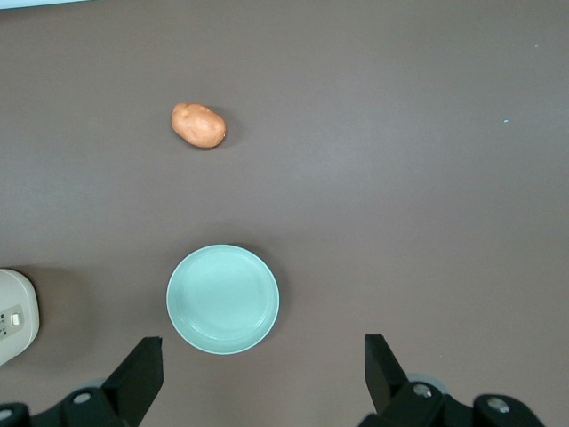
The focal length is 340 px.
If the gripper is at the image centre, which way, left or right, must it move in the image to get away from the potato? right
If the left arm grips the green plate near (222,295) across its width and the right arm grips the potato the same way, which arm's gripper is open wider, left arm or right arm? left arm
